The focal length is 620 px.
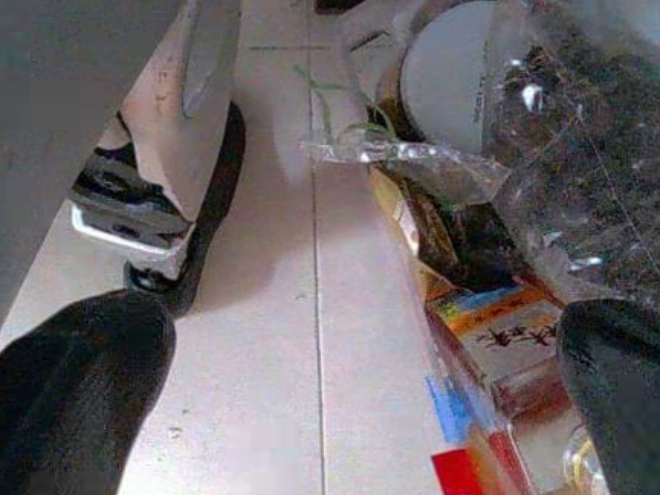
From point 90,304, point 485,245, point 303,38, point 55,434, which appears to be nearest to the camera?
point 55,434

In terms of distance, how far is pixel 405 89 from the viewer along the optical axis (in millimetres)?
363

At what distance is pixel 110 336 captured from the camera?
78 millimetres

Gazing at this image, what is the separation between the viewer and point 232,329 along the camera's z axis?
57.3 centimetres

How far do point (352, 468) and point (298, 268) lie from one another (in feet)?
0.642

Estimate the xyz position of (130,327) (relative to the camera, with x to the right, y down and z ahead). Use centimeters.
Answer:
(-2.7, 1.1, 8.4)

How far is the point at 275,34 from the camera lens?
550 mm

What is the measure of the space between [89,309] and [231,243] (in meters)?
0.490

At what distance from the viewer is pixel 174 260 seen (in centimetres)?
43.7

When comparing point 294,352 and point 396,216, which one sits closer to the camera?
point 396,216

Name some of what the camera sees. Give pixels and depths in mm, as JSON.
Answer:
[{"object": "pale tiled floor", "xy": [295, 346], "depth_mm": 574}, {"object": "printed carton", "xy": [507, 335], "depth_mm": 336}]

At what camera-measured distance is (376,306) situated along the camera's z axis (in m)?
0.572

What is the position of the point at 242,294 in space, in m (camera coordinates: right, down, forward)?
(-0.081, 0.043, 0.571)

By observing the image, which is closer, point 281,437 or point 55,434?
point 55,434

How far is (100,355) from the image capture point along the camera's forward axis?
0.074m

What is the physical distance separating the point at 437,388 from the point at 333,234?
6.88 inches

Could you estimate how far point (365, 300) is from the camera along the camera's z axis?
57.2 cm

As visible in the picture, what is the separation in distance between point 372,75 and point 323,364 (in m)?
0.266
